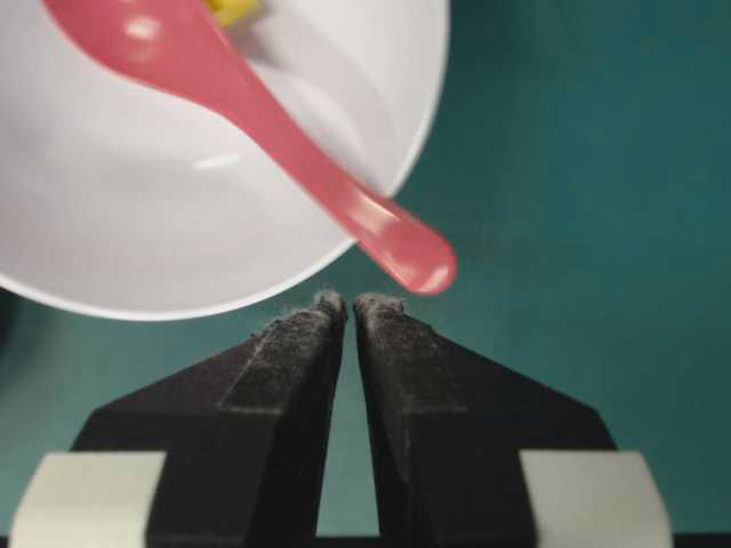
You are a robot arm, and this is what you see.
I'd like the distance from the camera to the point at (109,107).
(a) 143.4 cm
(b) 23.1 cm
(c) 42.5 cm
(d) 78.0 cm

b

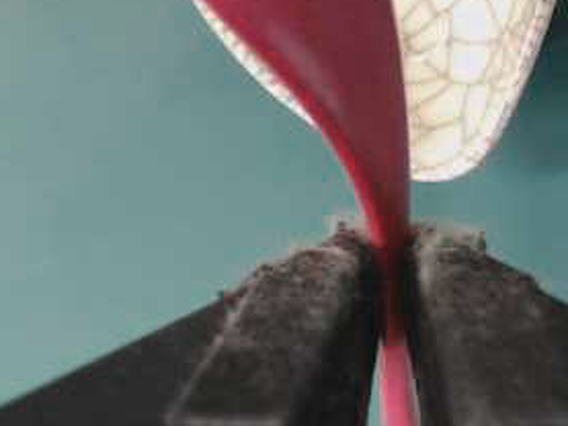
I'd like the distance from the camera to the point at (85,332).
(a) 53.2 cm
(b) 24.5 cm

b

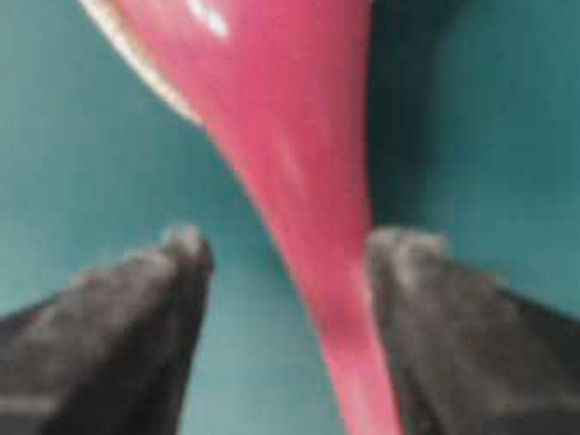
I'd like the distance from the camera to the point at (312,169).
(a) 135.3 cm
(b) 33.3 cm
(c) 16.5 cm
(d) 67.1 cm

c

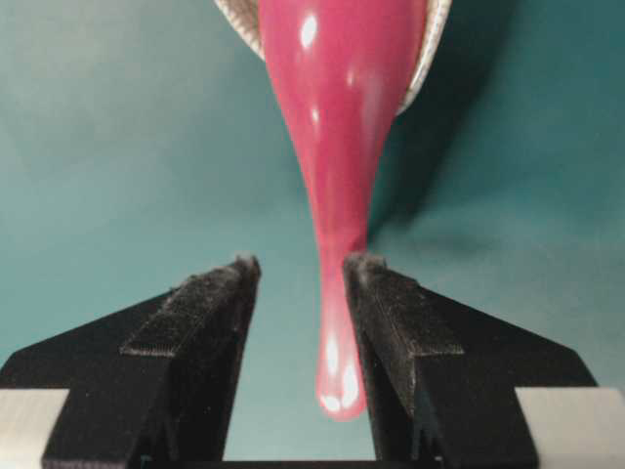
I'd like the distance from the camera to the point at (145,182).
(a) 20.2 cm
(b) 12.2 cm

a

